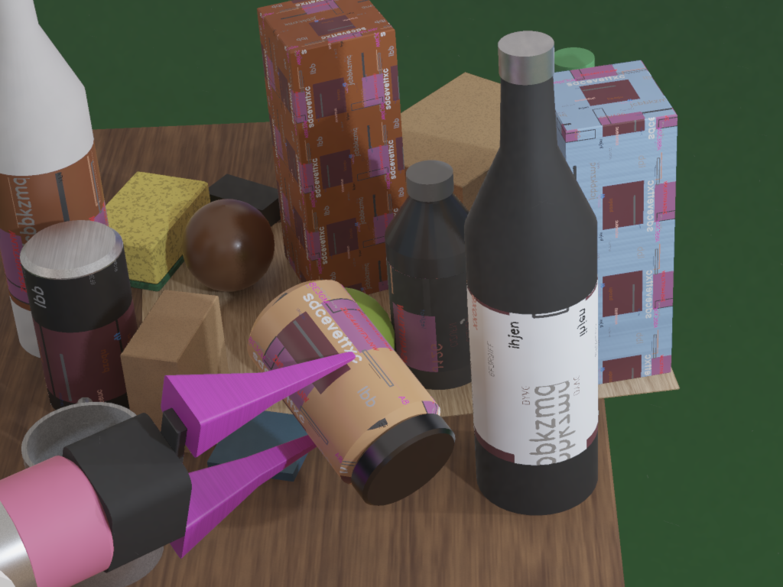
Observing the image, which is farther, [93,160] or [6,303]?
[6,303]

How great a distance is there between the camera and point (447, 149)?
1.426 metres

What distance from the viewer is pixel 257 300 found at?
4.467 ft

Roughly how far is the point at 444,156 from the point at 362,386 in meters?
0.427

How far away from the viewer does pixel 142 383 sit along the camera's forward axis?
47.17 inches

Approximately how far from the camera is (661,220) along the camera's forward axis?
1.190 m

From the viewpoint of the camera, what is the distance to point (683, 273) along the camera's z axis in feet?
9.798

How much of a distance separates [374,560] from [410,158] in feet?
1.280

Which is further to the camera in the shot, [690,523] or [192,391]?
[690,523]

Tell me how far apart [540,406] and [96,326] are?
0.299m

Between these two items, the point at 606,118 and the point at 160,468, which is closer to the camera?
the point at 160,468

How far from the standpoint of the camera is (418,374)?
1.258 meters

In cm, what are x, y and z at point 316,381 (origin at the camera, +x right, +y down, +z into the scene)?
(-4.1, 4.8, 103.2)

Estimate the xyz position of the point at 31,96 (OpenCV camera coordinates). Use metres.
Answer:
(-0.230, -0.126, 1.210)

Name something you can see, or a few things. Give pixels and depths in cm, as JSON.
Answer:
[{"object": "sponge", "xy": [154, 224], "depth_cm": 138.1}, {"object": "jar", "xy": [356, 397], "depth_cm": 102.0}]

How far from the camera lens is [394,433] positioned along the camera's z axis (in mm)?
1010

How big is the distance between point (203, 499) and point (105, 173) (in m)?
0.547

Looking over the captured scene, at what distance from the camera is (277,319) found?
1.052m
